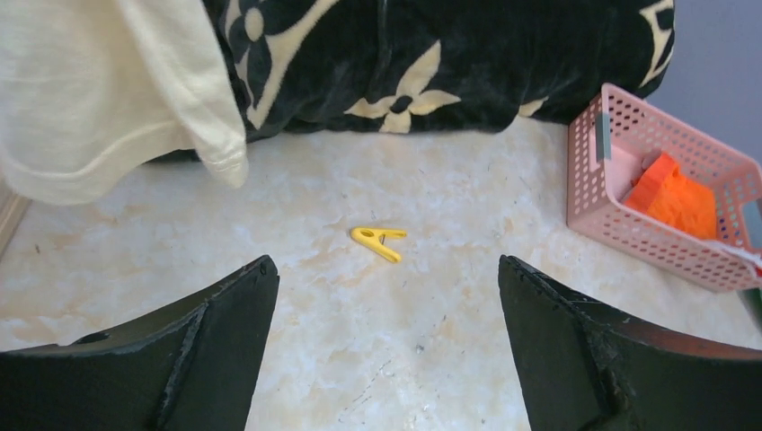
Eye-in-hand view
In this wrist-cam shot, is the yellow clip on the left or the right side of the fingers?
(A) right (B) left
B
In gripper-forward terms, how far away is the yellow clip from the tips?
(A) 8 cm (B) 16 cm
B
